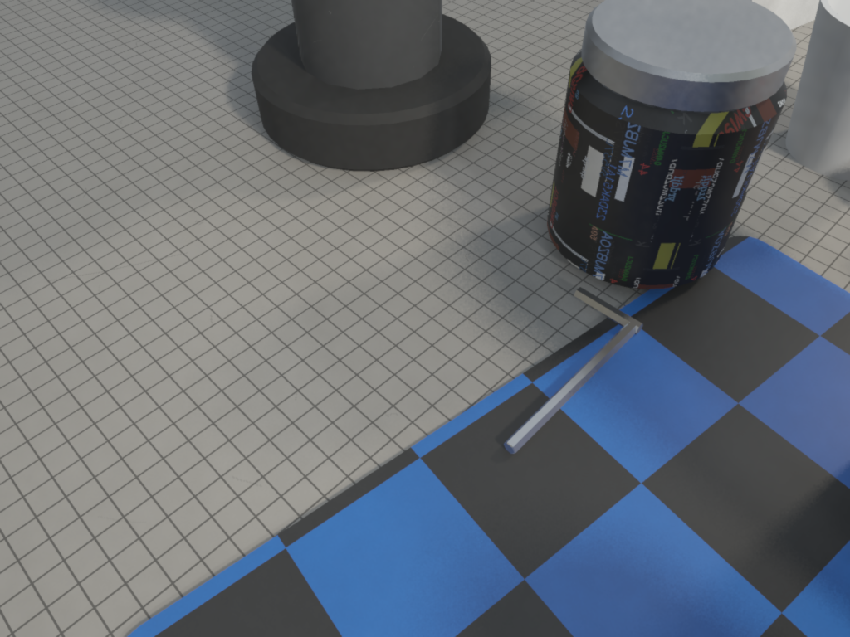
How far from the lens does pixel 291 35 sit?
1.320 feet

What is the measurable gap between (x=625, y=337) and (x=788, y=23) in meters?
0.329

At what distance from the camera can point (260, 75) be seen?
1.217 feet

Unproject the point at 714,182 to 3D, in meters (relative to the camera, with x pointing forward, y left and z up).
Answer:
(0.254, -0.109, 0.051)

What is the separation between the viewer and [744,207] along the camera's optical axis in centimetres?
34.3

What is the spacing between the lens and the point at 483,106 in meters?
0.382

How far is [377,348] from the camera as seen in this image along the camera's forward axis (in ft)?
0.933

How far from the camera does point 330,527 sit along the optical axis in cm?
23.0

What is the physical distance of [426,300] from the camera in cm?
30.3

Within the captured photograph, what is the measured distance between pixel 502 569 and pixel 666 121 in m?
0.164

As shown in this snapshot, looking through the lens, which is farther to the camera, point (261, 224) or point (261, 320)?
point (261, 224)

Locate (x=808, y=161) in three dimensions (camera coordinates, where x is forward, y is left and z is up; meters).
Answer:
(0.363, -0.206, 0.084)

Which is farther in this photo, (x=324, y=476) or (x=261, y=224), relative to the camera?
(x=261, y=224)

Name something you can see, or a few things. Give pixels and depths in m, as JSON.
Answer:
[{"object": "hex key", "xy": [582, 373], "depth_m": 0.266}]

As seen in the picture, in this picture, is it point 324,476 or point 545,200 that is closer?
point 324,476

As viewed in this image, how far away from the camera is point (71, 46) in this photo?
0.472 metres

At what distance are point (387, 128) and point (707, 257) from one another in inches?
6.57

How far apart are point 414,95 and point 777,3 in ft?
0.882
